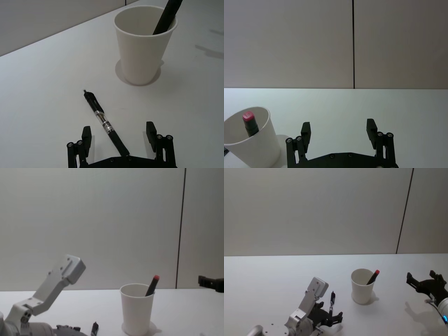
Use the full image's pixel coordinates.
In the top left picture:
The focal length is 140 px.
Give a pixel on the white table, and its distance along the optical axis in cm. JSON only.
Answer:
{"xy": [42, 87], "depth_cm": 27.2}

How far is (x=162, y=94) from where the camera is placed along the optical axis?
0.884 ft

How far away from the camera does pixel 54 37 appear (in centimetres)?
38.0

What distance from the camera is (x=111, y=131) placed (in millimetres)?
208

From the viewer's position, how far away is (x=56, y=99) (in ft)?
0.838

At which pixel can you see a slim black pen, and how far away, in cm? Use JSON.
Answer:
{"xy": [105, 122], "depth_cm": 21.8}

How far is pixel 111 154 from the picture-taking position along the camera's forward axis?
20.2 cm

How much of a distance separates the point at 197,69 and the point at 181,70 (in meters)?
0.037

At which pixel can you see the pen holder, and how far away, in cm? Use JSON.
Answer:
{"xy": [145, 52], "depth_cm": 20.0}

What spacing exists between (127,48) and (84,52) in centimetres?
16.8

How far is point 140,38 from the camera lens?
18.0cm

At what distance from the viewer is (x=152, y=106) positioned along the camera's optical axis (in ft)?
0.833

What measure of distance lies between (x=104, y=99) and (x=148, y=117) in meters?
0.085

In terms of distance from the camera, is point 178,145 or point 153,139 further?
point 178,145

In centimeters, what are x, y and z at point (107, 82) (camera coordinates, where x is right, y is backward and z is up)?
(-1.0, -28.5, -0.1)

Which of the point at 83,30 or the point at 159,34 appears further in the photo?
the point at 83,30

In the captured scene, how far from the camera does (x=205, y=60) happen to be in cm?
32.7

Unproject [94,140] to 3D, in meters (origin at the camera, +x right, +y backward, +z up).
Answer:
(-0.028, -0.214, -0.092)

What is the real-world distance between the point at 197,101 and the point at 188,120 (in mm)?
46

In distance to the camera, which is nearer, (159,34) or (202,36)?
(159,34)
